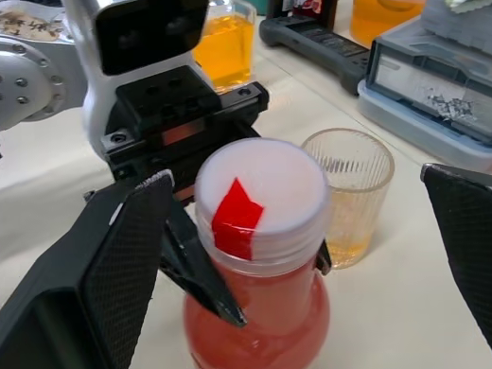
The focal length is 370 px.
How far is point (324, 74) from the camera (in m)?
0.525
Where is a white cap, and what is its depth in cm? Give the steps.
Pixel: (282, 180)
Endpoints: (259, 138), (265, 274)
Size in the image = √((265 - 259)² + (274 - 138)²) = 136 px
Actual size ≈ 3.6 cm
Distance = focal length · actual size / size in the image = 370 · 3.6 / 136 = 9.8 cm
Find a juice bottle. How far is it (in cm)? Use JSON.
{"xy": [222, 52], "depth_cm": 42.3}
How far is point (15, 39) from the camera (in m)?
0.184
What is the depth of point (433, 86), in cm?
38.6
